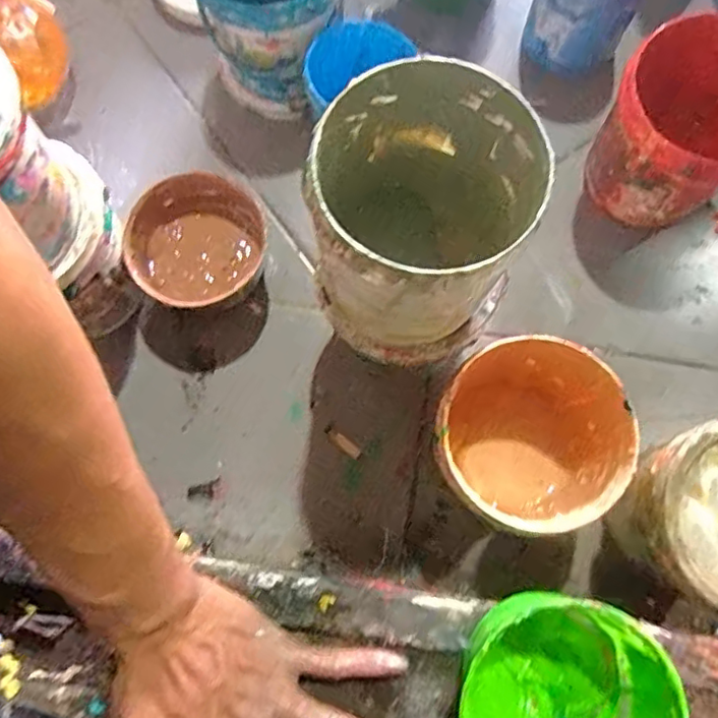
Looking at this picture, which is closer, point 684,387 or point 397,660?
point 397,660

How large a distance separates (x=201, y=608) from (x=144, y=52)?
52.1cm

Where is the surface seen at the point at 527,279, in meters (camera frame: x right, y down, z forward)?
(0.152, -0.072, 0.546)

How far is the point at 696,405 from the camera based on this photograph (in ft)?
1.680

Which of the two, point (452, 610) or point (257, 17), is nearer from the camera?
point (452, 610)

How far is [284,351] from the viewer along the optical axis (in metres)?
0.529

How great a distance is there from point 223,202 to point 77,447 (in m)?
0.310

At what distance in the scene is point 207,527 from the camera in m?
0.496

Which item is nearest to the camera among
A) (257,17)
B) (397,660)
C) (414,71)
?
(414,71)

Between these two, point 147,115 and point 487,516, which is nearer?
point 487,516

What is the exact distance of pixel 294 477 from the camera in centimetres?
50.6

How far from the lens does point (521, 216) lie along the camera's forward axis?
346 millimetres

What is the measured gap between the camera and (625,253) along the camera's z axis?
21.69 inches

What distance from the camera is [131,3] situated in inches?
23.70

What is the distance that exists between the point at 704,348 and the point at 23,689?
566 millimetres

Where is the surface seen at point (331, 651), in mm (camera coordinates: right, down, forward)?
(-17, 173, 358)

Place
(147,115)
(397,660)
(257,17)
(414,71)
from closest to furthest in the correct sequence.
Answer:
(414,71)
(397,660)
(257,17)
(147,115)

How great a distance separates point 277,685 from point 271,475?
0.620 ft

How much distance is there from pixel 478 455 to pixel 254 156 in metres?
0.344

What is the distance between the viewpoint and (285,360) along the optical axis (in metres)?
0.527

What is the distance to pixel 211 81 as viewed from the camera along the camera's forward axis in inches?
23.00

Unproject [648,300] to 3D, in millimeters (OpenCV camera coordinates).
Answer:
(258, -52, 539)

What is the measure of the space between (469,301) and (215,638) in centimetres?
25.3
